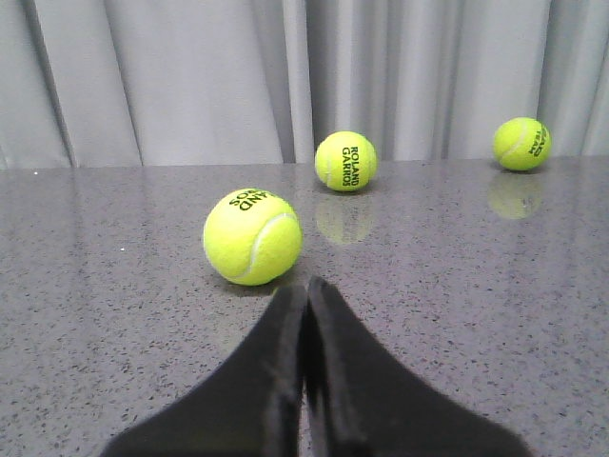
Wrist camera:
Estimate how far from the lens the tennis ball is. Report lengths in m.

0.302 m

Quick one: is the tennis ball under 0.15 m wide?

Yes

